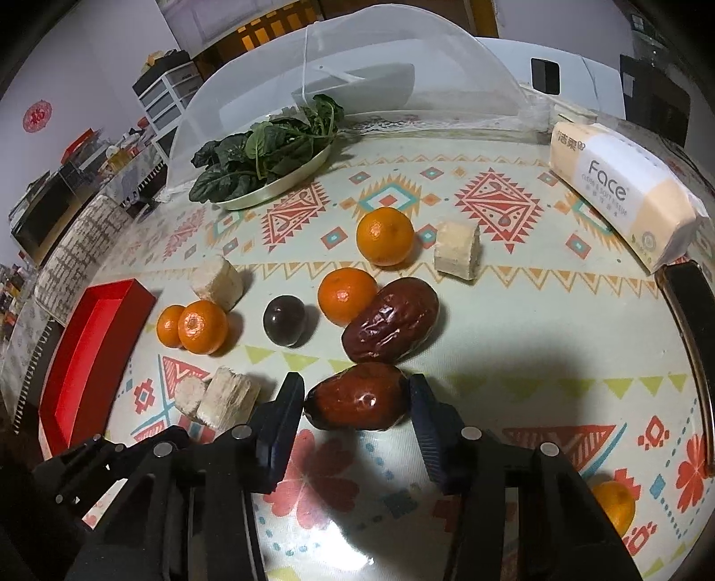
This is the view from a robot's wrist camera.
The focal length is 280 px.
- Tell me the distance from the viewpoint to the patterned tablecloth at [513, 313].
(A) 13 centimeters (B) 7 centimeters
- (A)
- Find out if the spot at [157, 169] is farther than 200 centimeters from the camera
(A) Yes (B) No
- (B)
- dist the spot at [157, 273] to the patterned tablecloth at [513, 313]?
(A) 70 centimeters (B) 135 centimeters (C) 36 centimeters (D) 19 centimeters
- (C)
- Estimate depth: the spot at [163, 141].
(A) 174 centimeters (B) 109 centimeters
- (B)
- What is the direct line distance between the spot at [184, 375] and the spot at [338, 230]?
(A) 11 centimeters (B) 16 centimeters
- (B)
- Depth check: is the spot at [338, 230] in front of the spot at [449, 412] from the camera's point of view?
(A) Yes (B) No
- (B)
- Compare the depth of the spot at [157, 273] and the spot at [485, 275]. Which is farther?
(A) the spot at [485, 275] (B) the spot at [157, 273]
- (B)
